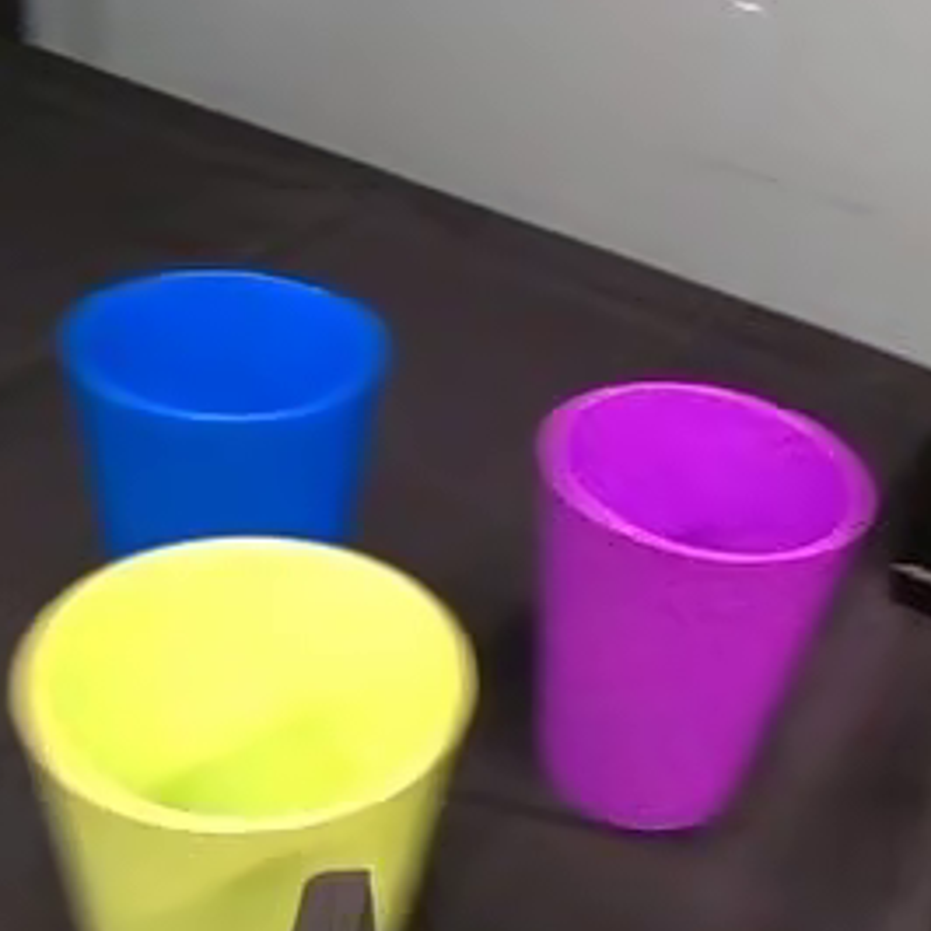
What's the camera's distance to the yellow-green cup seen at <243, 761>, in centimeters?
24.4 centimeters
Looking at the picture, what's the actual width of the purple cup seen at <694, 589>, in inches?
2.2 inches
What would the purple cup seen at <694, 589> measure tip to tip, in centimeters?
9.4 centimeters
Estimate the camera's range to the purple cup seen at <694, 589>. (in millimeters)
249 millimeters
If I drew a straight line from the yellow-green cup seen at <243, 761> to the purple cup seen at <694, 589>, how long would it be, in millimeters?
86 millimeters
